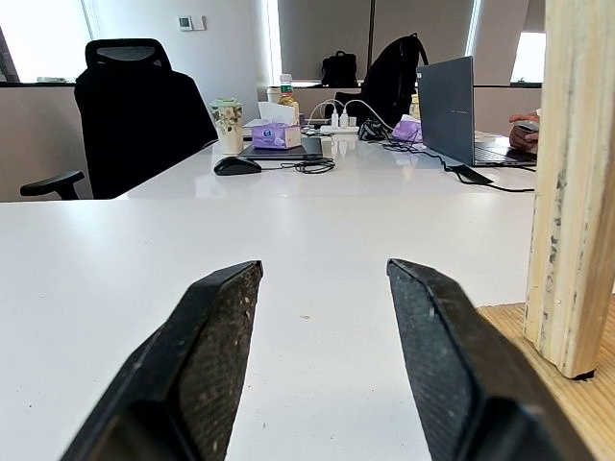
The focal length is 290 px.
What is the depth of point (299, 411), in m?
0.169
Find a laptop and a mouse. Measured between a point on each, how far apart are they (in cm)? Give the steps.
Laptop: pixel (461, 109), depth ≈ 69.5 cm
Mouse: pixel (235, 166), depth ≈ 65.5 cm
Offset across the image ≈ 54.5 cm
Depth offset = 69.5 - 65.5 = 4.0 cm
Total distance = sqrt(offset across the image^2 + depth offset^2) = sqrt(54.5^2 + 4.0^2) = 54.6 cm
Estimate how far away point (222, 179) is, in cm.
62.8
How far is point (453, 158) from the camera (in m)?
0.804
